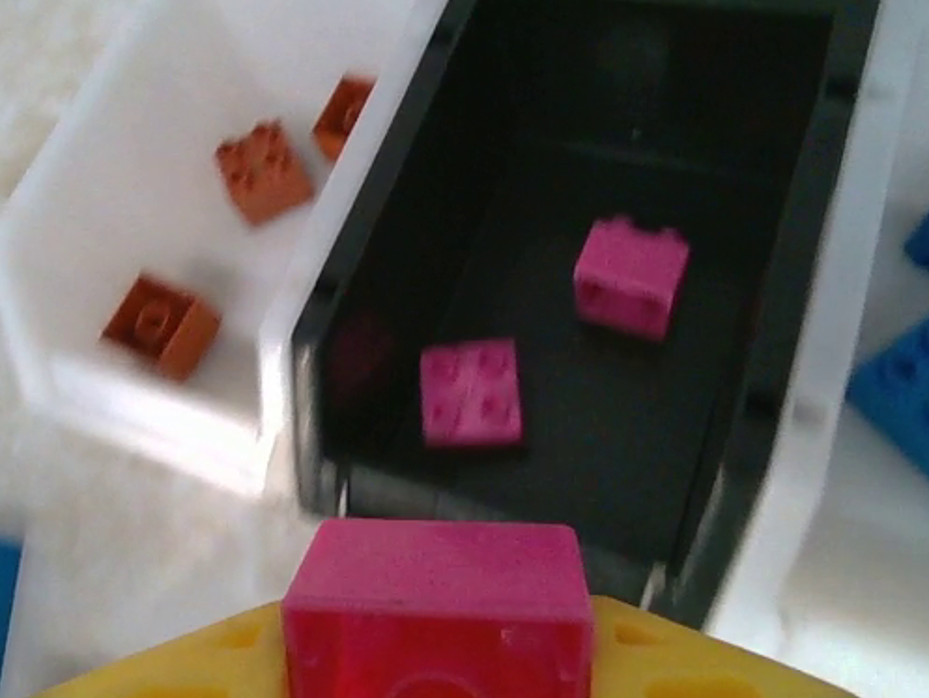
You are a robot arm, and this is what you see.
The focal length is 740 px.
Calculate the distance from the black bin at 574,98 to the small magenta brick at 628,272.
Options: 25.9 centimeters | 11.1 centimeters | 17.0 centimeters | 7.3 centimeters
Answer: 7.3 centimeters
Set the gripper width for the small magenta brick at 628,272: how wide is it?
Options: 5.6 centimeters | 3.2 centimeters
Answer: 3.2 centimeters
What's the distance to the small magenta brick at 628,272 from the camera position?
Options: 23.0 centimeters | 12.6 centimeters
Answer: 23.0 centimeters
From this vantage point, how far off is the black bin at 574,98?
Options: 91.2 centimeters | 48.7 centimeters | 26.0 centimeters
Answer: 26.0 centimeters
